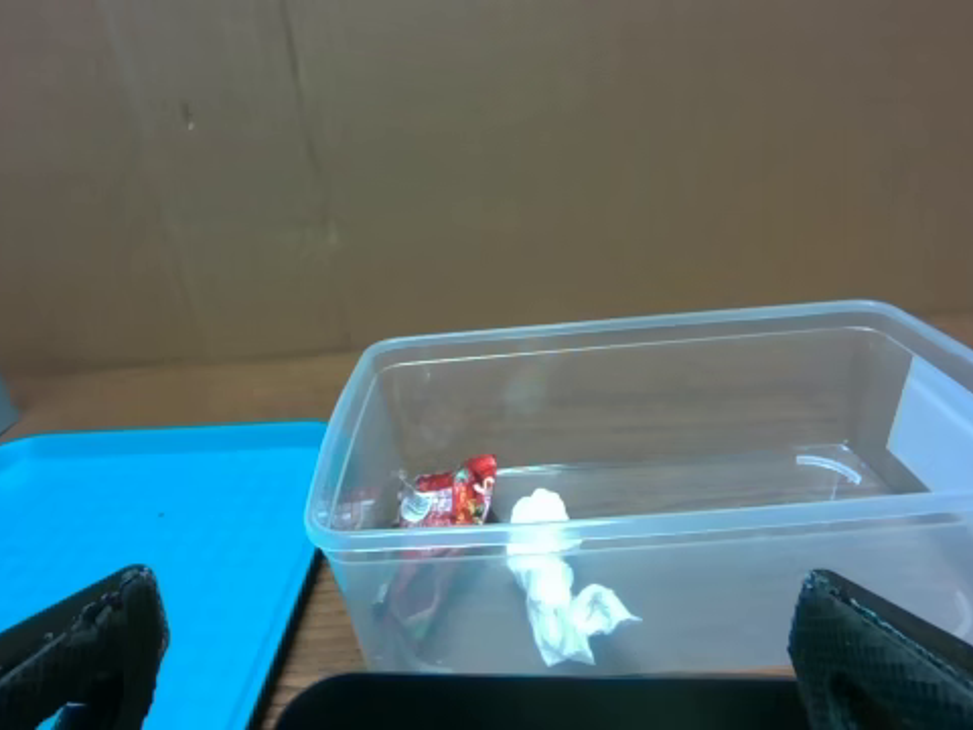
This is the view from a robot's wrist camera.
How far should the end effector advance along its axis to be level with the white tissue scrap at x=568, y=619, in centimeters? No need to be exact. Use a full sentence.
Projected onto the approach axis, the distance from the fingertips to the white tissue scrap at x=568, y=619 comes to 14cm.
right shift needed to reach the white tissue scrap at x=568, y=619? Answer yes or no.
yes
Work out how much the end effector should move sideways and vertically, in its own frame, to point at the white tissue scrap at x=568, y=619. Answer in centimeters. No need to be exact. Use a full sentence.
In the gripper's own frame, pointing the fingers straight at the white tissue scrap at x=568, y=619 calls for a shift of 4cm right and 15cm down.
